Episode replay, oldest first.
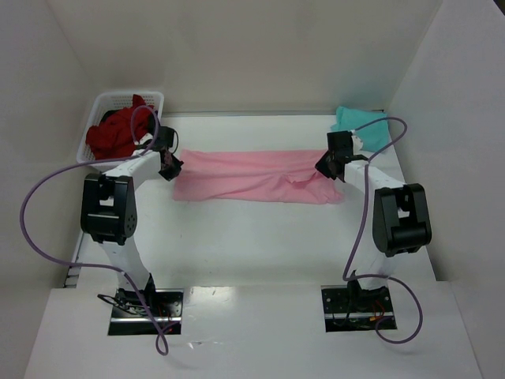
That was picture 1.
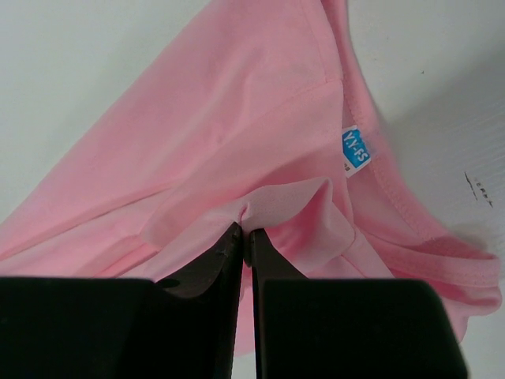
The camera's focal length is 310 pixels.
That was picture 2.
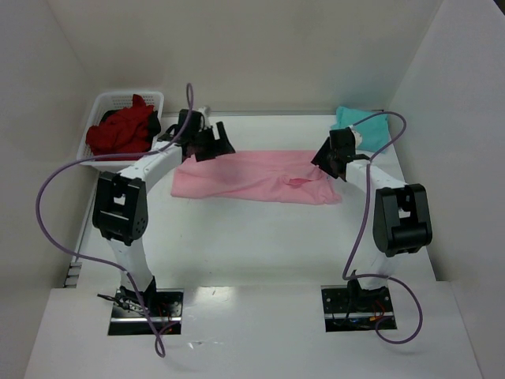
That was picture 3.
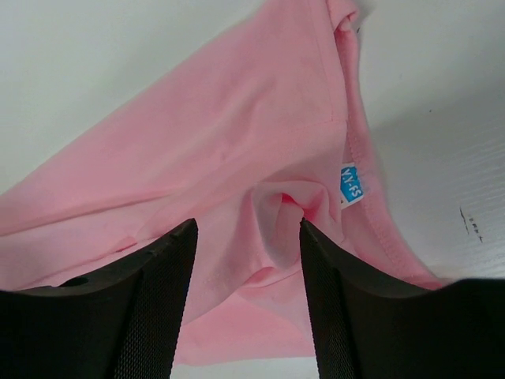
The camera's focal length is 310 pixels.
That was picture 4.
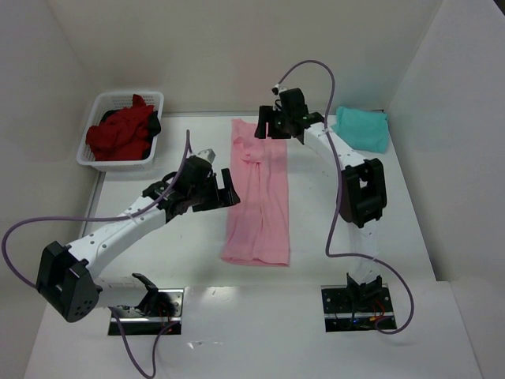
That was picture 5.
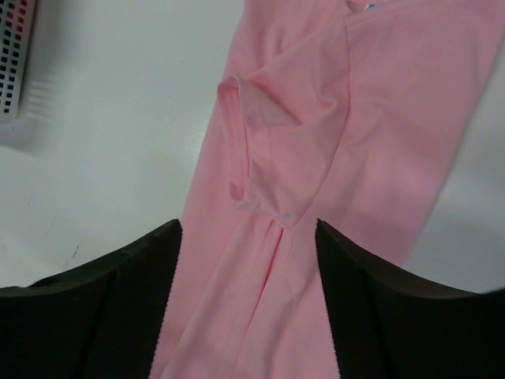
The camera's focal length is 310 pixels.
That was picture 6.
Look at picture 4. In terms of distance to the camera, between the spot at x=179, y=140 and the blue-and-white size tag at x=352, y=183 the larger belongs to the spot at x=179, y=140.
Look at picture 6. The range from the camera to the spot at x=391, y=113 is 255 millimeters.
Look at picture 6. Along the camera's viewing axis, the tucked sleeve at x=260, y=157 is 293 millimeters out.
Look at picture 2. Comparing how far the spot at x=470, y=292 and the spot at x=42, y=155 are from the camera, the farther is the spot at x=42, y=155.
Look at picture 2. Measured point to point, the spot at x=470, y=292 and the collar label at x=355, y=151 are 101 millimeters apart.
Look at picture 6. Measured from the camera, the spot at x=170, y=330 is 340 millimeters away.
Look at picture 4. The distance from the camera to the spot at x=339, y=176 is 189 millimeters.
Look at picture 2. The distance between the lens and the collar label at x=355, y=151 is 178 millimeters.
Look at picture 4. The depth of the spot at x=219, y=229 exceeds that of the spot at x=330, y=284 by 104 millimeters.
